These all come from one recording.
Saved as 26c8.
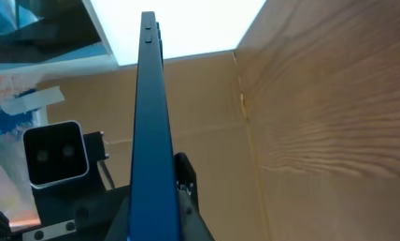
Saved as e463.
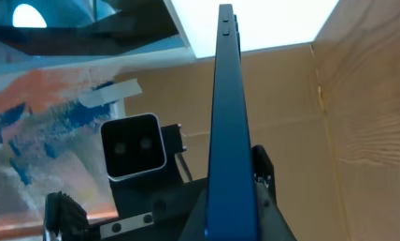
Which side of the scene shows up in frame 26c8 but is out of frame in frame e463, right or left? Right
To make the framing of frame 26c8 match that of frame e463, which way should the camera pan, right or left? Left
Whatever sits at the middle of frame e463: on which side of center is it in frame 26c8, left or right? Left
